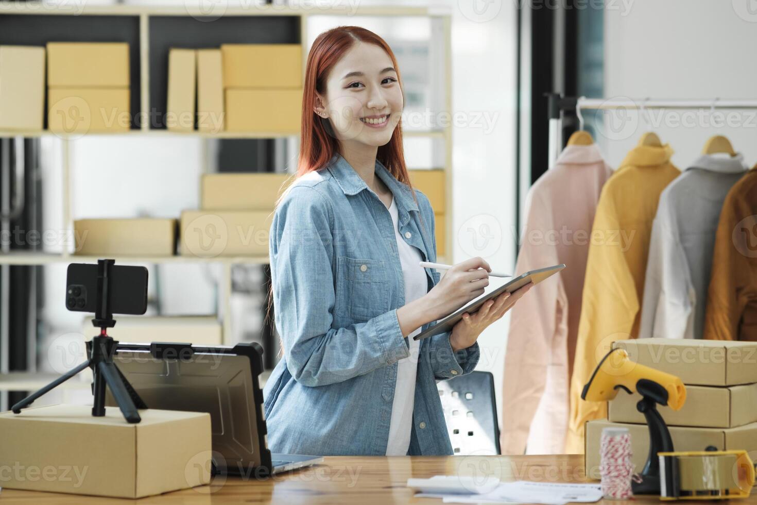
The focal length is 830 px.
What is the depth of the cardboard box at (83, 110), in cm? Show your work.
Endpoints: (47, 110), (130, 110)
True span: about 30.6 cm
Span in pixels = 130 - 47 = 83 px
Distance from the camera = focal length * true span / span in pixels = 830 * 30.6 / 83 = 306.0 cm
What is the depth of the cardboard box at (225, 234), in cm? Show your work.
Endpoints: (179, 234), (269, 234)
True span: about 33.7 cm
Span in pixels = 269 - 179 = 90 px
Distance from the camera = focal length * true span / span in pixels = 830 * 33.7 / 90 = 310.8 cm
